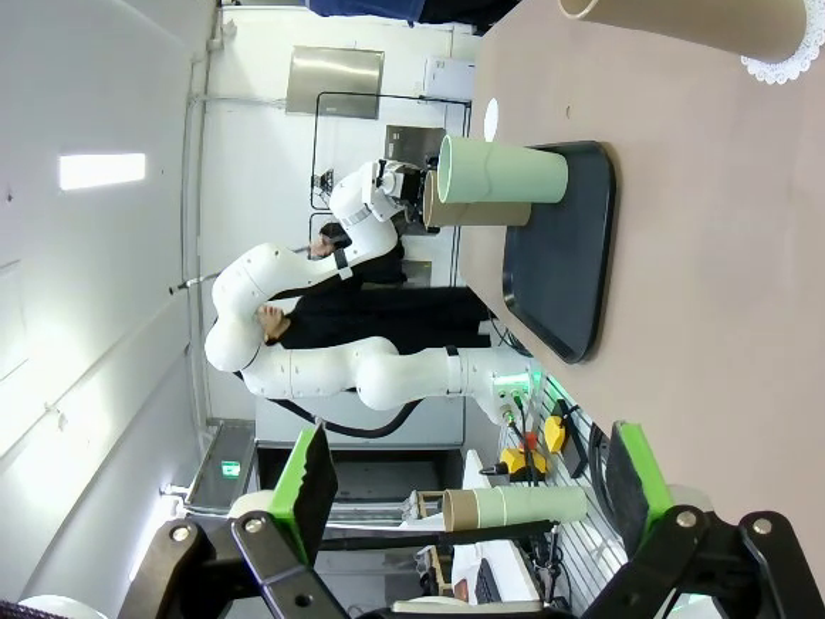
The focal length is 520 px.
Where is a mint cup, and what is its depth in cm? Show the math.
Location: (477, 171)
Endpoints: (502, 145), (502, 202)
Apparent size = 202 - 145 = 57 px
Real size ≈ 7.1 cm
Depth = focal length · real size / apparent size = 520 · 7.1 / 57 = 64.8 cm
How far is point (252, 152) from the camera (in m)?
3.720
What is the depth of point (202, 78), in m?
3.371
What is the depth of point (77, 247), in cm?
203.3
